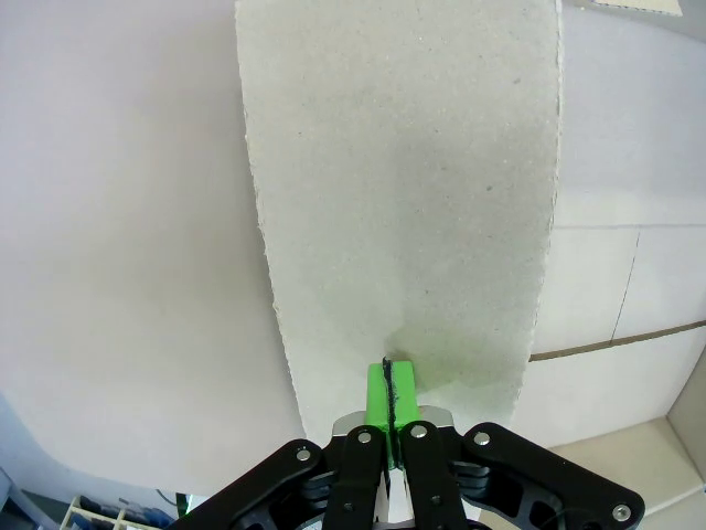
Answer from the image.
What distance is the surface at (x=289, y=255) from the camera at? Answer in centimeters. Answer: 13.4 cm
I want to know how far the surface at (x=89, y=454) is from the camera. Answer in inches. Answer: 13.5 in
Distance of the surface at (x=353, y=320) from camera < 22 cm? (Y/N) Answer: Y
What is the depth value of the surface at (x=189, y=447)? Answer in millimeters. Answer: 315 mm
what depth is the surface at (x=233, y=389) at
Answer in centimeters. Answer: 27.4 cm
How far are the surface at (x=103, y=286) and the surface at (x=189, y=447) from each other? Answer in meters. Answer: 0.169 m
